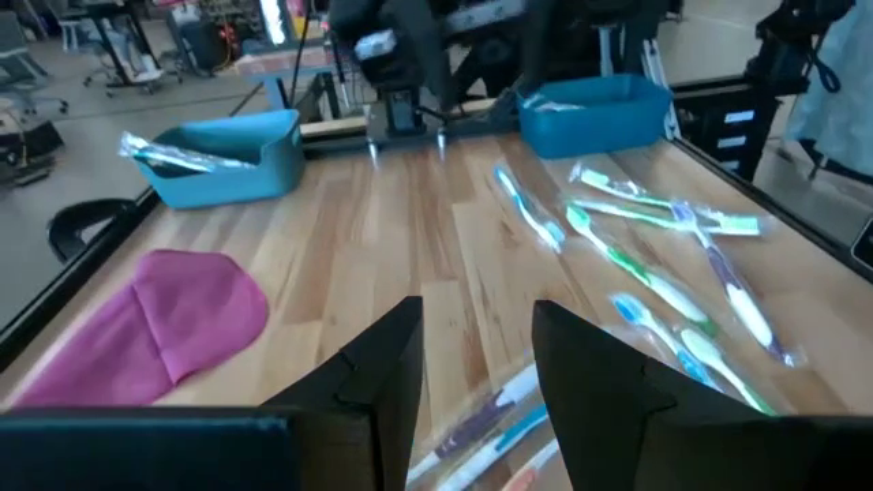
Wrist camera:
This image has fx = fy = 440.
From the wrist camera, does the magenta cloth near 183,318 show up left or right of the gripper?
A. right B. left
B. left
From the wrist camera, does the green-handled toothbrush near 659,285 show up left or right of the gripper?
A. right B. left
A. right
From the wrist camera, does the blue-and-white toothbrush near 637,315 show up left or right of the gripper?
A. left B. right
B. right
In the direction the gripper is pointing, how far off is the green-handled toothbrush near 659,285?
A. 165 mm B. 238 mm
B. 238 mm
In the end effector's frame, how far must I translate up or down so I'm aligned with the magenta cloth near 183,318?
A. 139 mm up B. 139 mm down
B. 139 mm down
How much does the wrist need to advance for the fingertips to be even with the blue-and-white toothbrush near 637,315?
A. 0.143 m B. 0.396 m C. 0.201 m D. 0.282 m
C. 0.201 m
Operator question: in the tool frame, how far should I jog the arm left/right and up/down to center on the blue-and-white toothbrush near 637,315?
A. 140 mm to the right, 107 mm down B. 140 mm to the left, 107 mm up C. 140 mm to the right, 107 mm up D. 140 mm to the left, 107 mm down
A. 140 mm to the right, 107 mm down
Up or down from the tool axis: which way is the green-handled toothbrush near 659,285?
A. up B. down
B. down
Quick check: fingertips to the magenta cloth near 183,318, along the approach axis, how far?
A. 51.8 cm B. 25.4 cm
B. 25.4 cm
